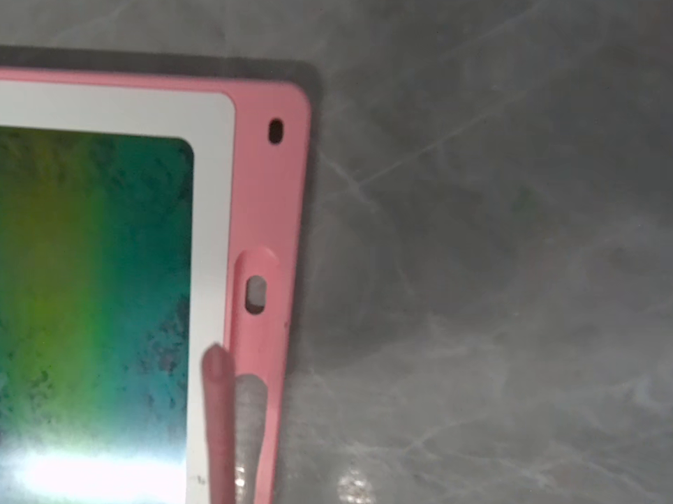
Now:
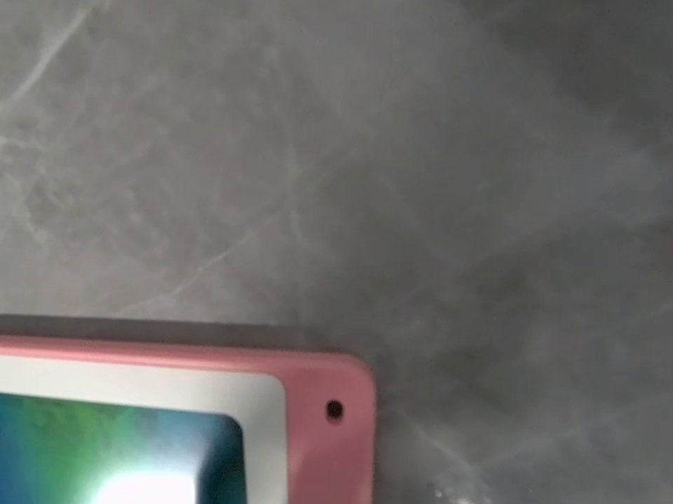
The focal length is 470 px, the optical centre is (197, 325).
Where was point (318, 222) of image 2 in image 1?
out of view
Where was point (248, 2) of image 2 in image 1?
out of view
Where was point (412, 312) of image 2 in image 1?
[317, 33]
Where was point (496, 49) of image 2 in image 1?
out of view
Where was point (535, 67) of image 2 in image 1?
out of view
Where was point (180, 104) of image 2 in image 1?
out of view
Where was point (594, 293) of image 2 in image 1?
[451, 15]
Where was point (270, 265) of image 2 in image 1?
out of view
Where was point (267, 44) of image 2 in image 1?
out of view
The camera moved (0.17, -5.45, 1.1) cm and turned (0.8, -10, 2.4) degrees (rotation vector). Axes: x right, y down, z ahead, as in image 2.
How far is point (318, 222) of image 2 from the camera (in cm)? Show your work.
In image 1: out of view, so can't triangulate
Depth ≈ 8.1 cm
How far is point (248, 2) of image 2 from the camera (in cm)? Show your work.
In image 1: out of view, so can't triangulate
Depth ≈ 7.4 cm
